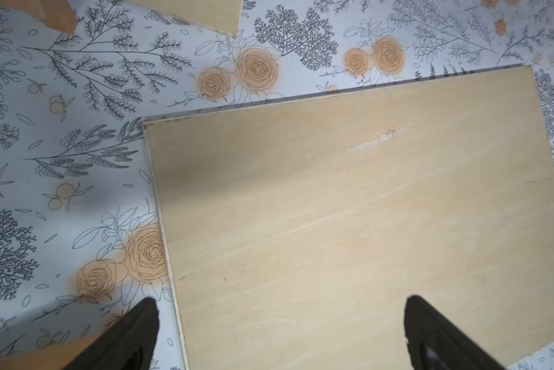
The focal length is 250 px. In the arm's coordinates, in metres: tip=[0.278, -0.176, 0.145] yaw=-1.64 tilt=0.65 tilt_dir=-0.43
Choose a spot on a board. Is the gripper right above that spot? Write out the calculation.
Board: at (336, 205)
Where the gripper would land: (240, 246)
Offset right in the picture ≈ 0.089 m
Offset up in the picture ≈ 0.032 m
Picture right, in the arm's axes = (cos(yaw), sin(yaw)) = (cos(-1.64), sin(-1.64)) = (-0.069, -0.998)
Picture up, in the arm's axes = (-sin(yaw), cos(yaw)) = (0.998, -0.069)
Move = offset right · picture right + offset up · picture up = 0.089 · (-0.069, -0.998) + 0.032 · (0.998, -0.069) = (0.026, -0.091) m
Goal = tip + move = (0.278, -0.176) + (0.026, -0.091) = (0.304, -0.267) m
Distance to move = √(0.026² + (-0.091)²) = 0.095 m
Lined up (within 0.02 m)? 0.095 ≥ 0.02, so no
